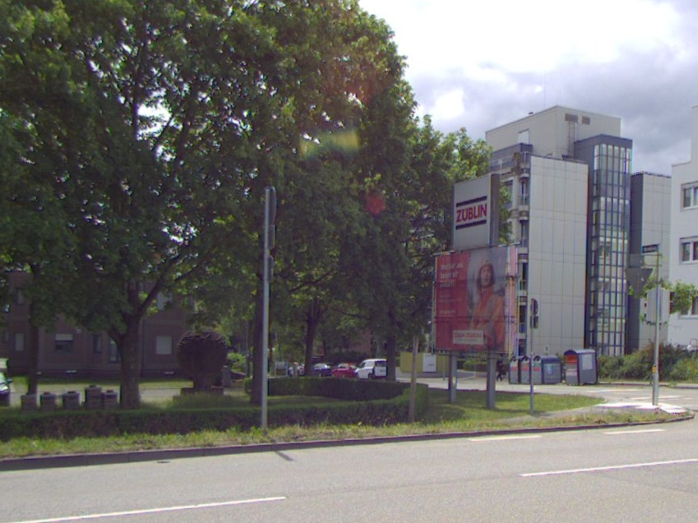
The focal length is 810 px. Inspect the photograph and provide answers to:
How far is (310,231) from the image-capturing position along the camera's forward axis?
69.8ft

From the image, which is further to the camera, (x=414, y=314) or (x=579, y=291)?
(x=579, y=291)

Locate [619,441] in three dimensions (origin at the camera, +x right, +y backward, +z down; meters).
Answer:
(4.10, -11.88, 2.61)

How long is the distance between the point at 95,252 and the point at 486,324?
11.4 metres

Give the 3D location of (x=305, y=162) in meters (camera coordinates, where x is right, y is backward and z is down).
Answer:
(-1.14, -22.32, -2.54)

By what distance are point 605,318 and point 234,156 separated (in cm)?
6130

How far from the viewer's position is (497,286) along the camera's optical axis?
2322 cm

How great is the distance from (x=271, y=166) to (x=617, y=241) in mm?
60774

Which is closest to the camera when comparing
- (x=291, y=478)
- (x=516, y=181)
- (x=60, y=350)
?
(x=291, y=478)

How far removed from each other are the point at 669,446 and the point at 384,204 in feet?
50.1

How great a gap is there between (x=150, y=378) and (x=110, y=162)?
100ft

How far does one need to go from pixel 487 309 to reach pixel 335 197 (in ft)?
18.4

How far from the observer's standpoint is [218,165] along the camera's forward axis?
63.5 feet

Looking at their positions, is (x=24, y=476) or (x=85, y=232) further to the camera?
(x=85, y=232)

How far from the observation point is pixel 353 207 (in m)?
24.2

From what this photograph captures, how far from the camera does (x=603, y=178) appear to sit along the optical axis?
73.1 metres

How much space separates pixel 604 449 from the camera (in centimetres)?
1093

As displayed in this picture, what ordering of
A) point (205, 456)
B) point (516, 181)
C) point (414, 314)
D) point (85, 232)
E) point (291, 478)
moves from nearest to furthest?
point (291, 478)
point (205, 456)
point (85, 232)
point (414, 314)
point (516, 181)

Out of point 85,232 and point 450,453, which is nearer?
point 450,453

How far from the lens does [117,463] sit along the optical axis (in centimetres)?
988

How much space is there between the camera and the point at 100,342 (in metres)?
49.9

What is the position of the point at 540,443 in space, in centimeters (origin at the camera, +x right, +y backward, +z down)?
(284, -1166, 259)

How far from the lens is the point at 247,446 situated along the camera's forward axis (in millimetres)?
11220
